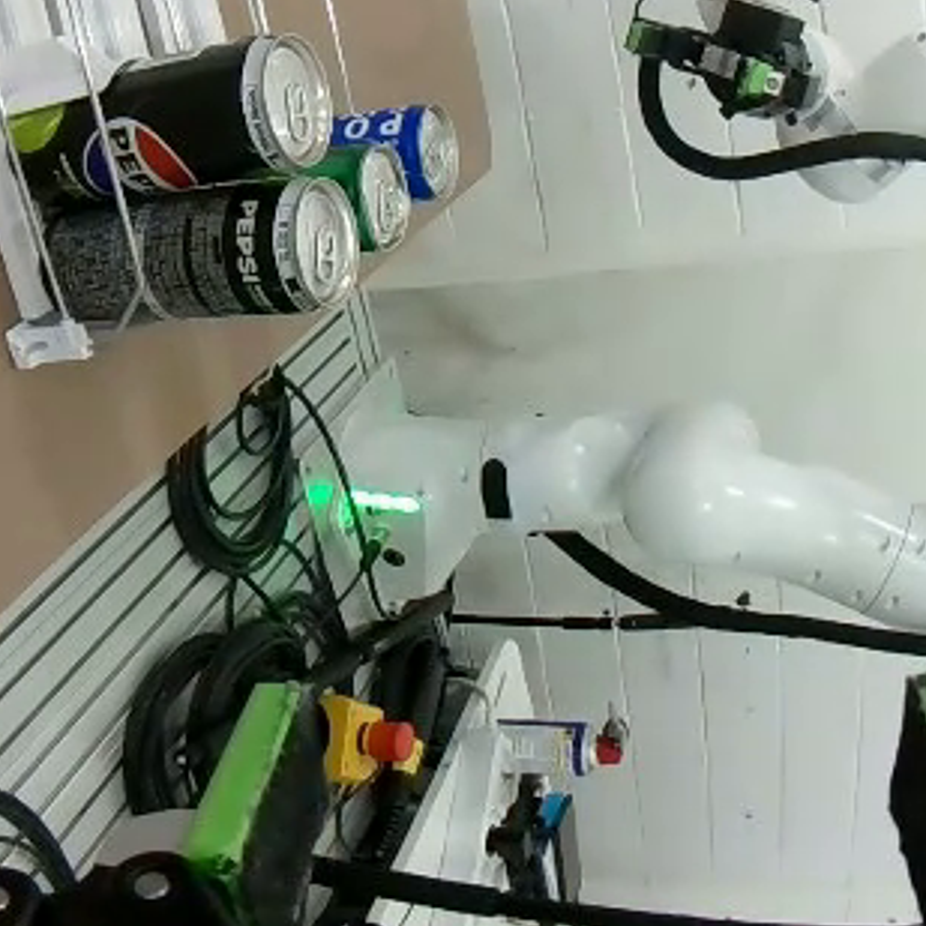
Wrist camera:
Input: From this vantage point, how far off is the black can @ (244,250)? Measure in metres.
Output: about 0.417 metres
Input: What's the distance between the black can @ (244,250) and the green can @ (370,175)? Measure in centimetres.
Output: about 9.4 centimetres
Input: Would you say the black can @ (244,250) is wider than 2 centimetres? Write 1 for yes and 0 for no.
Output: 1
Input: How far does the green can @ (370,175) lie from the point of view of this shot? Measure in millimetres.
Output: about 489 millimetres
